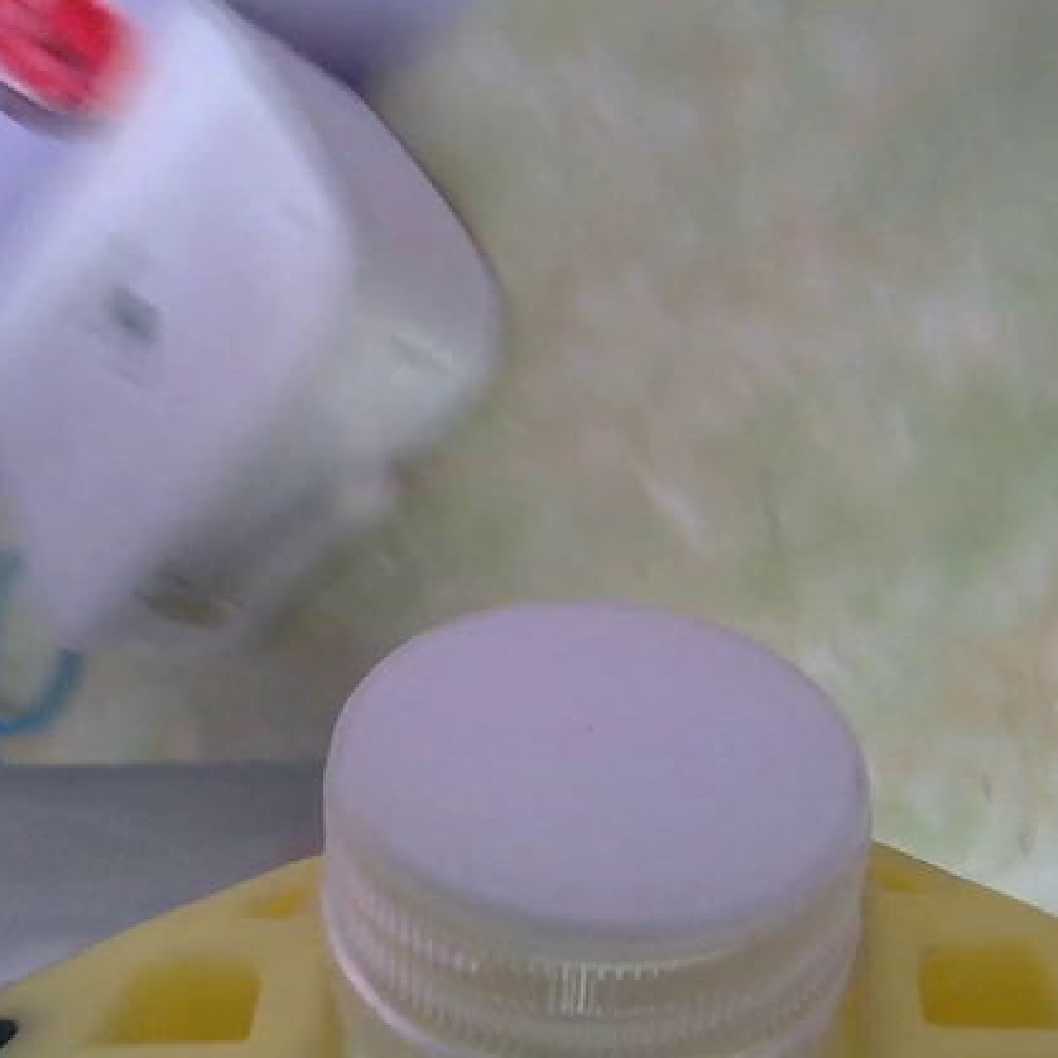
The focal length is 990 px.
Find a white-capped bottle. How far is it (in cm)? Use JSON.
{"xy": [594, 862], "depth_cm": 6.2}
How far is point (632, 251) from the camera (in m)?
0.402
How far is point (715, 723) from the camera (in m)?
0.073
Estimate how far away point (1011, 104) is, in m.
0.323
